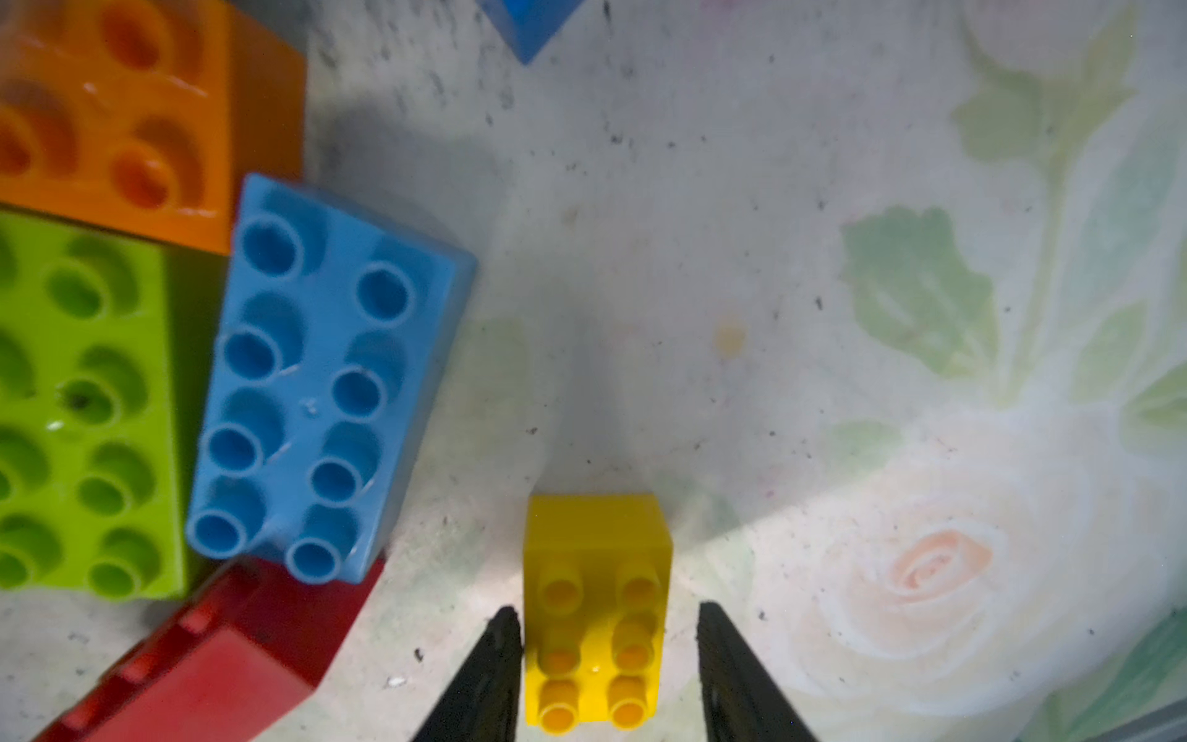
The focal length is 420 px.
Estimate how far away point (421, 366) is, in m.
0.07
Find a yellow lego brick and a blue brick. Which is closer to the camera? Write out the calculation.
Yellow lego brick: at (595, 647), depth ≈ 8.8 cm
Blue brick: at (344, 302), depth ≈ 6.8 cm
Depths: 6.8 < 8.8
Closer to the camera: blue brick
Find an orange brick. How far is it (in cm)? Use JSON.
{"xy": [154, 96], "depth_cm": 5.7}
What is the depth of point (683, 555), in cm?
11.4
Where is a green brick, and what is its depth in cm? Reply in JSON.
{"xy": [109, 305], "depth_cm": 6.4}
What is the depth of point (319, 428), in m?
0.07
